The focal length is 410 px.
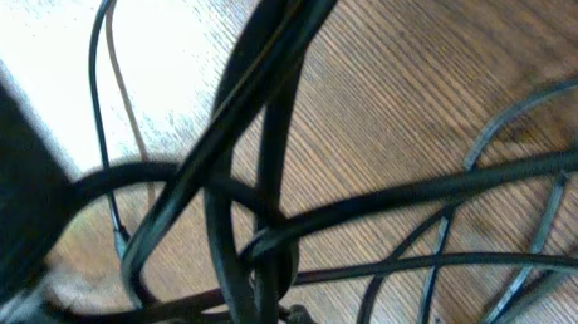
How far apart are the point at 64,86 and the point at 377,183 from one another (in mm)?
185

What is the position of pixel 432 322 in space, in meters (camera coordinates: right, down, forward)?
(0.053, 0.059, 0.150)

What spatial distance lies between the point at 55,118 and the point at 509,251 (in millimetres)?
241

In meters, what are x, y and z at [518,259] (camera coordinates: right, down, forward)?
(0.074, 0.031, 0.131)

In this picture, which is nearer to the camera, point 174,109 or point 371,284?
point 371,284

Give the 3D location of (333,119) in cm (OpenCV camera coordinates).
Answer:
(1.7, -1.6, 15.5)

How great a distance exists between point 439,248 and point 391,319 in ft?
0.118

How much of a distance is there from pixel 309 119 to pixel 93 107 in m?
0.130

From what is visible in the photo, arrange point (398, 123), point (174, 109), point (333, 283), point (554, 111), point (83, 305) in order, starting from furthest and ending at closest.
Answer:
point (83, 305) > point (174, 109) > point (333, 283) > point (398, 123) > point (554, 111)

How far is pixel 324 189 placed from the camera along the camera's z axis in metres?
0.162

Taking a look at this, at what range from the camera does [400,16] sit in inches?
5.43

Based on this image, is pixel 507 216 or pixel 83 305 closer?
pixel 507 216

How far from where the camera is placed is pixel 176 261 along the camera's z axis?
210 millimetres

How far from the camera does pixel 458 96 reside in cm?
13.4

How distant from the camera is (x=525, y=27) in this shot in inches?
4.79

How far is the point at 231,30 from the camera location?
0.170 m

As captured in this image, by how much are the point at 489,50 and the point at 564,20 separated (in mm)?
20

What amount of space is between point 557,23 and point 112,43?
188mm

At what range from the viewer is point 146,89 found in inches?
7.85

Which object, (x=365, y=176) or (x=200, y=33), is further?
(x=200, y=33)

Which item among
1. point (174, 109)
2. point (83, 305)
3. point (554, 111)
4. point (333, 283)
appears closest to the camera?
point (554, 111)

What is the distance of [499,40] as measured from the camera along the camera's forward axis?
0.126 m

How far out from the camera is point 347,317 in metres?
0.167
